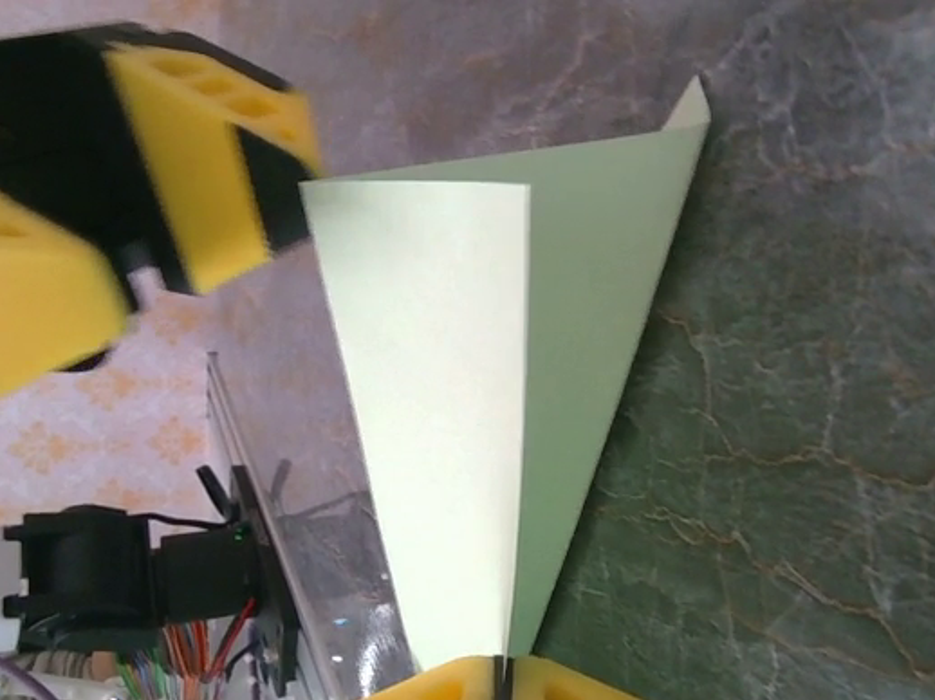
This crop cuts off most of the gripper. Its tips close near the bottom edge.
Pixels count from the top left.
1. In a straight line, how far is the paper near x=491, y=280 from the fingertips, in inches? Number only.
2.3
